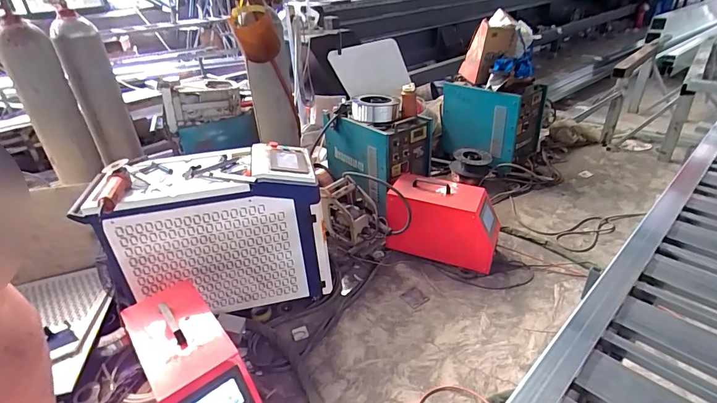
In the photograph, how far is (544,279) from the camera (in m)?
1.961

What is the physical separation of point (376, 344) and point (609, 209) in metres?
1.718

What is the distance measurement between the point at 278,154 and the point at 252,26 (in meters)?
0.602

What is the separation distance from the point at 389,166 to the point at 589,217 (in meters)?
1.254

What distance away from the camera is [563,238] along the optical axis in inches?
87.76

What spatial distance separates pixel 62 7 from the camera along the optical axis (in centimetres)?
189.8

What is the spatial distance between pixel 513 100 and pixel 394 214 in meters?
1.142

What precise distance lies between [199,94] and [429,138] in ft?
4.544

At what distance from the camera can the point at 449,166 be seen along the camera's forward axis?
9.423ft

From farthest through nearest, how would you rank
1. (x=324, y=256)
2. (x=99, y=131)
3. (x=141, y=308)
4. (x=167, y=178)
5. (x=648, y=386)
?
(x=99, y=131), (x=324, y=256), (x=167, y=178), (x=141, y=308), (x=648, y=386)

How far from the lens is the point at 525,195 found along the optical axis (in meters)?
2.638

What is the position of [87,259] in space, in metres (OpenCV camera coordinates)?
(-1.334, 0.285, 1.952)

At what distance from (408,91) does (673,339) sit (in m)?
1.806

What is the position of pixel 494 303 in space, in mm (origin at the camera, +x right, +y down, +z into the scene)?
(631, 471, 1836)

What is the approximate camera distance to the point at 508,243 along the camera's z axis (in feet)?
7.154

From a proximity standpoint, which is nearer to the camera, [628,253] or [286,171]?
[628,253]

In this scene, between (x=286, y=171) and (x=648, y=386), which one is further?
(x=286, y=171)

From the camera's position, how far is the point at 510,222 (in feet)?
7.701

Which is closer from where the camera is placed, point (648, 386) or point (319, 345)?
point (648, 386)

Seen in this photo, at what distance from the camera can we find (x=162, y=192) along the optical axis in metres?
1.500

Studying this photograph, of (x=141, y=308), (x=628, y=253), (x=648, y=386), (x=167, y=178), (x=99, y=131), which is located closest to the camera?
(x=648, y=386)

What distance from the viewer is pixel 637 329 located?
2.163 ft

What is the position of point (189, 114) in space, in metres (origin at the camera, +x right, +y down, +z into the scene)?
(-0.980, -0.504, 2.299)
